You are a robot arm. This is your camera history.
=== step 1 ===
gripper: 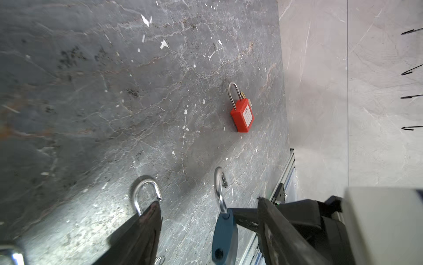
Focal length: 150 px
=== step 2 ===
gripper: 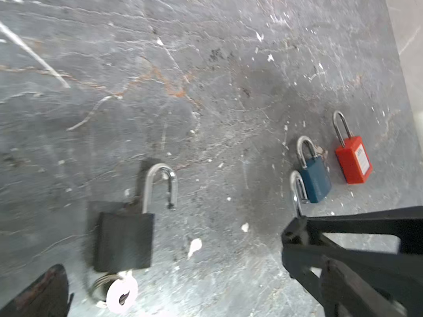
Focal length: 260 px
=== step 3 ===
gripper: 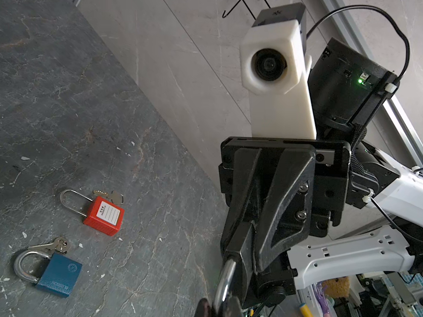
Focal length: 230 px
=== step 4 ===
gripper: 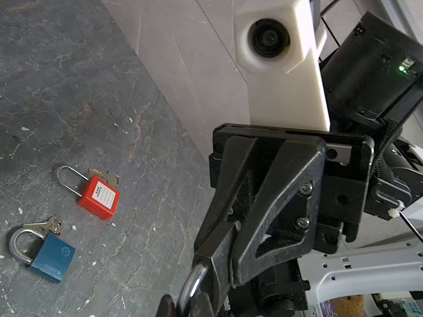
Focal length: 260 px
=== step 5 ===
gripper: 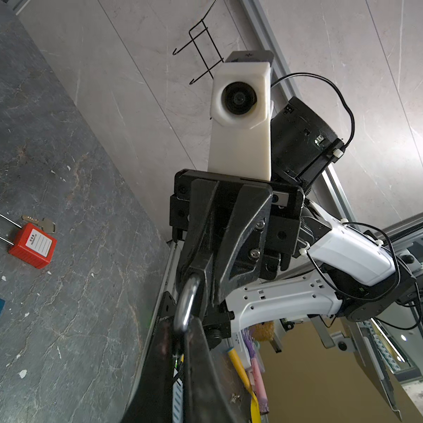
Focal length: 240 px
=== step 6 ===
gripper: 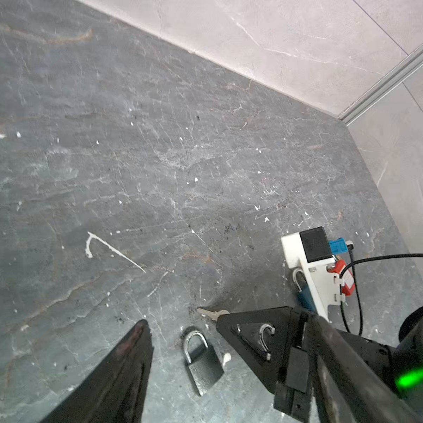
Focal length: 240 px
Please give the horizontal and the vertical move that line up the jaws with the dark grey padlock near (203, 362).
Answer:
Left: 25 millimeters, down: 157 millimeters
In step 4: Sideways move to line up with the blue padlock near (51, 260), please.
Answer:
Left: 136 millimeters
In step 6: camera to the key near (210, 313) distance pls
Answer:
About 274 millimeters
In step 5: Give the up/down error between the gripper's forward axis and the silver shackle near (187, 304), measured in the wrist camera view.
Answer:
Up: 13 millimeters
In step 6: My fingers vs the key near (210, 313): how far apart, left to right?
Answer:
Left: 21 millimeters
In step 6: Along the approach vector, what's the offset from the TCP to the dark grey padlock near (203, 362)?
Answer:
About 84 millimeters
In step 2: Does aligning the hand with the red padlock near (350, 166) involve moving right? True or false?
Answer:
True
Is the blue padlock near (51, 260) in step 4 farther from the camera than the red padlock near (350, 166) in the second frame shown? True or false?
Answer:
False
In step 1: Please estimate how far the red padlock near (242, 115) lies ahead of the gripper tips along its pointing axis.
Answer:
About 171 millimeters
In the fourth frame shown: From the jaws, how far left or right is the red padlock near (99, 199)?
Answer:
Left: 110 millimeters
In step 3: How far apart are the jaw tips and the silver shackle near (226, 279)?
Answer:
About 14 millimeters
